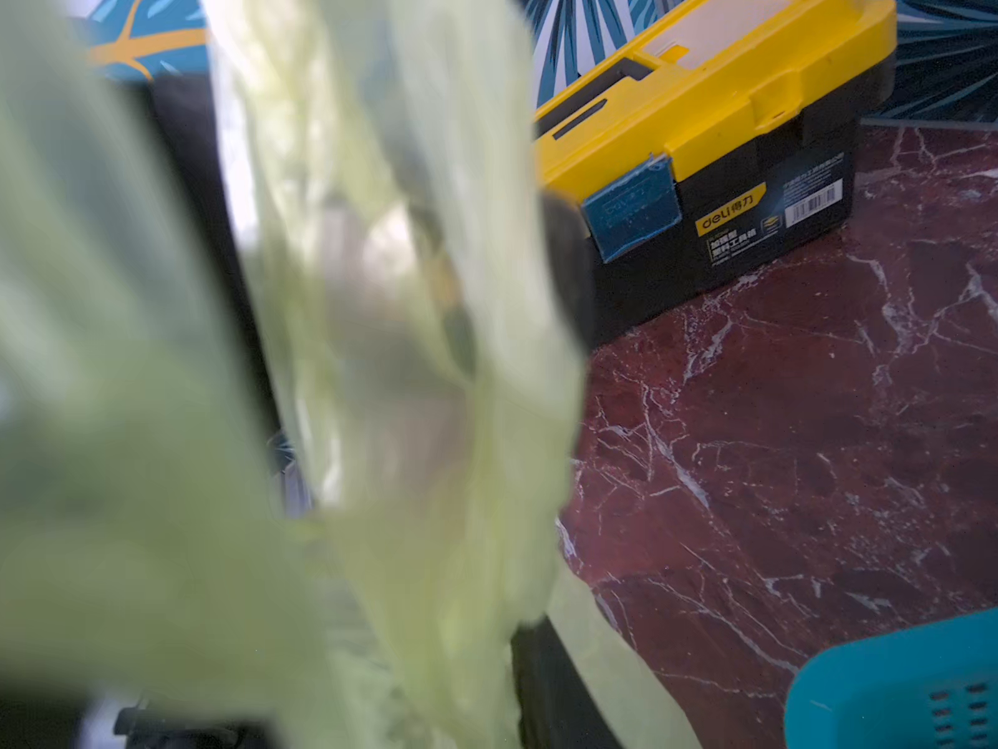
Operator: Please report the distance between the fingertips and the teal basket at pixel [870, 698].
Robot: 16.5 centimeters
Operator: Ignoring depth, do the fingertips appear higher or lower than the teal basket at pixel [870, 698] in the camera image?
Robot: higher
